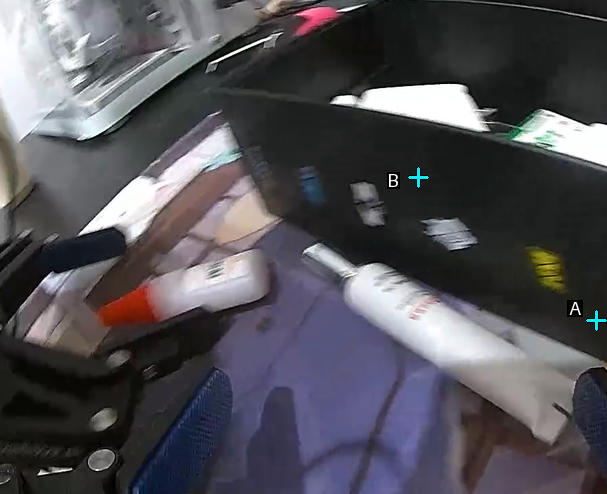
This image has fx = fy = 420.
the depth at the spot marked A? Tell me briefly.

About 9.8 centimetres from the camera.

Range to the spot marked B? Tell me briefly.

That's 11.5 centimetres.

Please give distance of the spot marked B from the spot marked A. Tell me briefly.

My estimate is 6.9 centimetres.

